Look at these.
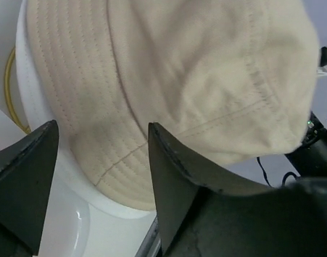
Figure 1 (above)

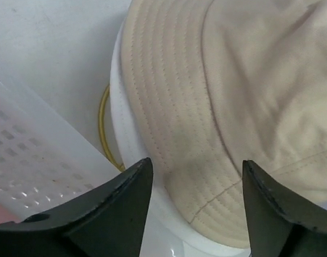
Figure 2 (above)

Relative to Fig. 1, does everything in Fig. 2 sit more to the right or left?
Right

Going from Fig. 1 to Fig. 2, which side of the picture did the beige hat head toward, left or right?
Right

